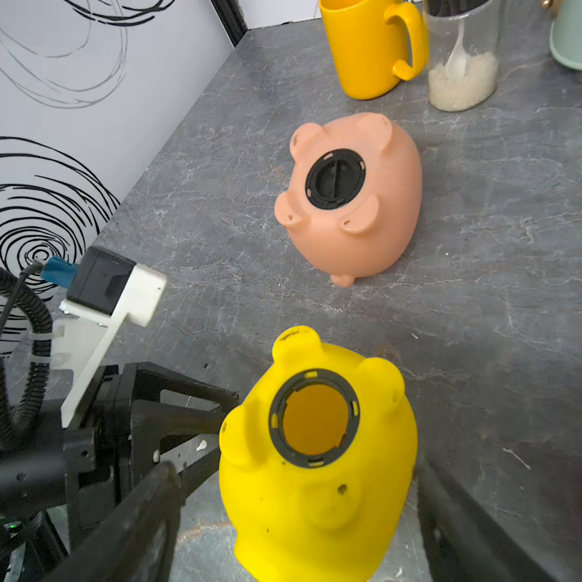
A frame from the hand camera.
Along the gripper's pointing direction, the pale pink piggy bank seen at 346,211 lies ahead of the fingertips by 0.15 meters.
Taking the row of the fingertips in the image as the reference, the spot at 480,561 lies below it.
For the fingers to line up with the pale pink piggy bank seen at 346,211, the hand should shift 0.03 meters right.
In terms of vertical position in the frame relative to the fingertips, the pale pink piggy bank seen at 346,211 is further up.
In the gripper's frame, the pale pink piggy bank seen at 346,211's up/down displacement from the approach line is 0.04 meters up.
